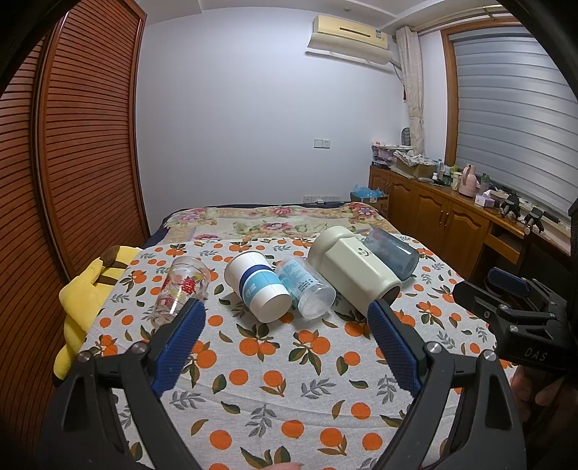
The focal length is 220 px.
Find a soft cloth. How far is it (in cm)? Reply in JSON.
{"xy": [215, 224], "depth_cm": 119.6}
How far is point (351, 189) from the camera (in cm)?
238.4
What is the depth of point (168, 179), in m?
1.975
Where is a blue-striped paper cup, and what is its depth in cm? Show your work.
Position in the image: (249, 274)
Edge pixels: (234, 257), (283, 314)
Apparent size = sqrt((283 - 234)**2 + (314 - 257)**2) = 75 px
Actual size ~ 10.1 cm
Distance from the camera = focal length * actual size / apparent size = 220 * 10.1 / 75 = 29.6 cm
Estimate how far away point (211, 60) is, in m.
1.509
